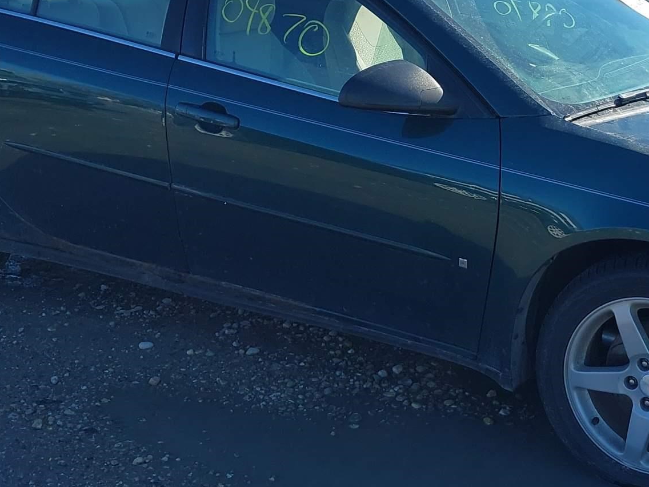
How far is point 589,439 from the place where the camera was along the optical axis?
349 cm

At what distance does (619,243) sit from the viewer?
3.32 m

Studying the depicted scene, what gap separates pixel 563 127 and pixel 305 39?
3.38ft

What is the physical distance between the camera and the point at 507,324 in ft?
11.6

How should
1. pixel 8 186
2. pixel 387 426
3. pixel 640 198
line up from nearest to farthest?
pixel 640 198 → pixel 387 426 → pixel 8 186

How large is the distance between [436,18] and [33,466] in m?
1.90

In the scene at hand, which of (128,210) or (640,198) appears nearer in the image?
(640,198)

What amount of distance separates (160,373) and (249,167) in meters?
0.90

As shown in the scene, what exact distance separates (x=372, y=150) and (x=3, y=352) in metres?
1.77

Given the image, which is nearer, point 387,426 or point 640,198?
point 640,198

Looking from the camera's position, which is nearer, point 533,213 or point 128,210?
point 533,213

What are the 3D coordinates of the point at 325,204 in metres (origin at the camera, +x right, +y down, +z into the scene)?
(0.01, -0.13, 3.78)

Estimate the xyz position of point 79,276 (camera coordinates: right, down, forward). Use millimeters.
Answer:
(-1085, 140, 5339)

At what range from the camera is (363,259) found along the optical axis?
3769 mm

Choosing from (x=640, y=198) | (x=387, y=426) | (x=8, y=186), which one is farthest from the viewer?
(x=8, y=186)

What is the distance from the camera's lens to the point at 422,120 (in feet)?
11.8

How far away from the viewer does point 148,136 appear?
164 inches

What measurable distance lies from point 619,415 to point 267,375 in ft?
4.45

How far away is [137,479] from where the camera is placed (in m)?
3.65

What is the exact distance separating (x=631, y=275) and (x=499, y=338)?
51 centimetres

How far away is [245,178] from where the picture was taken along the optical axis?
3.95m

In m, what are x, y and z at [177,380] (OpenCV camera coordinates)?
(-0.52, 0.49, 4.27)

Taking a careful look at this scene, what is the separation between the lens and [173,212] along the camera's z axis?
4192mm
